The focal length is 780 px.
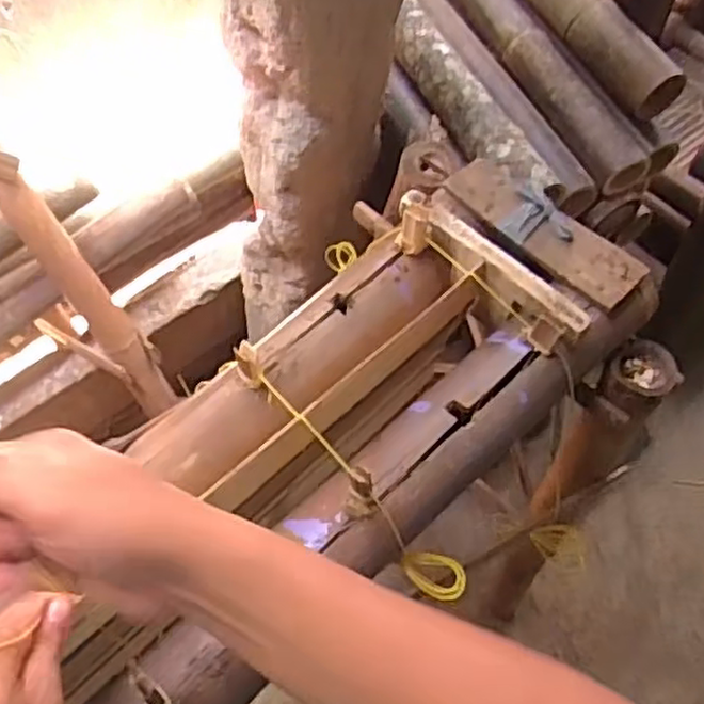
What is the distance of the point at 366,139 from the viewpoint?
98.9cm

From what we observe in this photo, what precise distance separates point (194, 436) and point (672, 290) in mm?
1209

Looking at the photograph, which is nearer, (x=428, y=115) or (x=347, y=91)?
(x=347, y=91)

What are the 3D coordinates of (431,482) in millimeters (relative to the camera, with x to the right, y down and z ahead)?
(58, 95, 574)

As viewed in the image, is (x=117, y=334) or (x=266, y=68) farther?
(x=117, y=334)

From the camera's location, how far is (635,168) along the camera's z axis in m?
0.922

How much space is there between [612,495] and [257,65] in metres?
1.147

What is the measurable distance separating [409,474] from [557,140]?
57.0 centimetres

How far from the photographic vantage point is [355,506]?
0.557 m

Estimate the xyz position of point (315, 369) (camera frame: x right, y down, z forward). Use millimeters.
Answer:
(-29, 14, 618)

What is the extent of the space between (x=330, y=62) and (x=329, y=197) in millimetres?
235

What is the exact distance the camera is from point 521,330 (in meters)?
0.620

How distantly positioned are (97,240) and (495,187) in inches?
28.81

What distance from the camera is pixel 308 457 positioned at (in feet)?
1.936

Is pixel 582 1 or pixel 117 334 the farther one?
pixel 117 334

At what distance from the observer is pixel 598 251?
0.656 meters

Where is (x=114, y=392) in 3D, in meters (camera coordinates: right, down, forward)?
(-0.380, 0.064, 1.246)

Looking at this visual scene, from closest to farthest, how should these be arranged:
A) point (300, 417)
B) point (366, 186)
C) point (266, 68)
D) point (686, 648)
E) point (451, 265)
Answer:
point (300, 417) → point (451, 265) → point (266, 68) → point (366, 186) → point (686, 648)

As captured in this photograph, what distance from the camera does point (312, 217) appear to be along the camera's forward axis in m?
1.025

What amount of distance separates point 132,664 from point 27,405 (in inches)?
31.50

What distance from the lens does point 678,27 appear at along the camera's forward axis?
1730 millimetres

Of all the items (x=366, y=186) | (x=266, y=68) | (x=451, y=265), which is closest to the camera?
(x=451, y=265)

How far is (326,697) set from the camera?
1.189 feet
